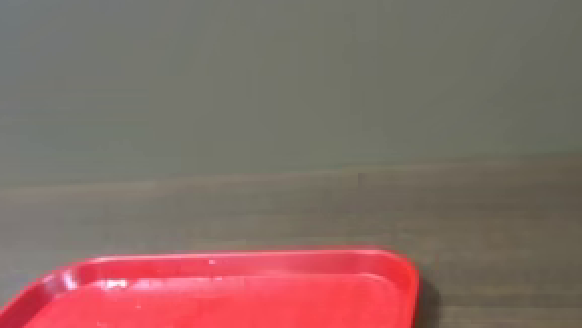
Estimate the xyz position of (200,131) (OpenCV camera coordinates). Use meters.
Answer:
(-0.088, -0.032, 0.687)

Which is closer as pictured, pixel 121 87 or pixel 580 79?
pixel 580 79

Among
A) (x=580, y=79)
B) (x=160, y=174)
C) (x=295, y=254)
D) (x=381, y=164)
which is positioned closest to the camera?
(x=295, y=254)

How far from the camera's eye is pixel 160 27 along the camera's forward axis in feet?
2.14

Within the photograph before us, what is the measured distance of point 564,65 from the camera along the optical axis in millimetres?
552

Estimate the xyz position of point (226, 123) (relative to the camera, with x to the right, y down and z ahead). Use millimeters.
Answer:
(-61, -40, 674)

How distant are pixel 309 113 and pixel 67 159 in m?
0.28

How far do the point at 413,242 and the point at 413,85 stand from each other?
0.17 meters

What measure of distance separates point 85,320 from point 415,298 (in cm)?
23.8

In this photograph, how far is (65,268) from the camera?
53.9 centimetres

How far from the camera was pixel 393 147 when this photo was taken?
2.073ft

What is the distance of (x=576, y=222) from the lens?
47.0 centimetres

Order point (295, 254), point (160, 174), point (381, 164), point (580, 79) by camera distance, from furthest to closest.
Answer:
point (160, 174)
point (381, 164)
point (580, 79)
point (295, 254)

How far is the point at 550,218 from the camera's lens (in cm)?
48.4

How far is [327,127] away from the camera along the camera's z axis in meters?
0.64

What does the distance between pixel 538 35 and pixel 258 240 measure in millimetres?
299

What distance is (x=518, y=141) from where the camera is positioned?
593 mm

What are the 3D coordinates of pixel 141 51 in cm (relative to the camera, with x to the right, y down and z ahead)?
(-14.0, -10.9, 66.8)

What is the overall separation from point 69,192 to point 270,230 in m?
0.28

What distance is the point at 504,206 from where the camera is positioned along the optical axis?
1.694ft

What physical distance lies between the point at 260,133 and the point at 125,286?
21.4 cm

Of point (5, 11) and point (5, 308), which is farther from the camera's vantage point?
point (5, 11)

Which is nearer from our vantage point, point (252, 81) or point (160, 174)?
point (252, 81)
